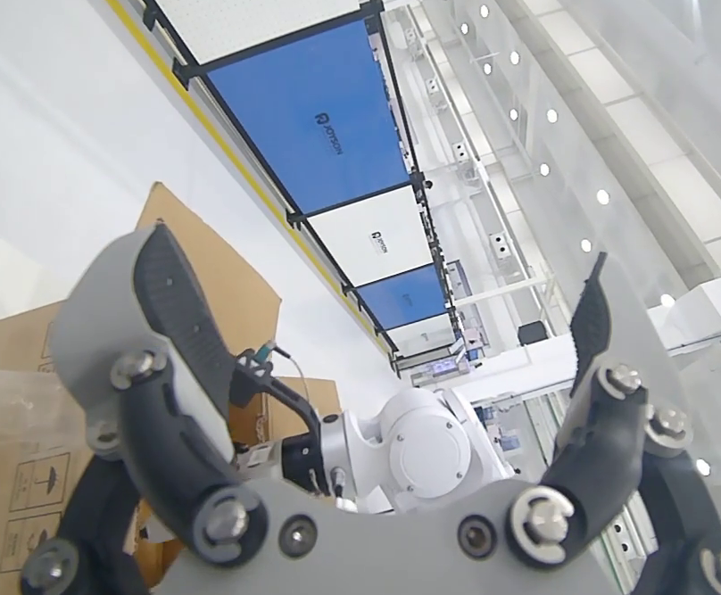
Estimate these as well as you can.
nearer to lens (point <323, 215> / point <182, 17>): Point <182, 17>.
nearer to lens (point <494, 366> / point <683, 308>): Point <683, 308>.
nearer to lens (point <548, 352> / point <711, 28>): Point <711, 28>.
point <659, 153> distance from lens: 5.03 m.
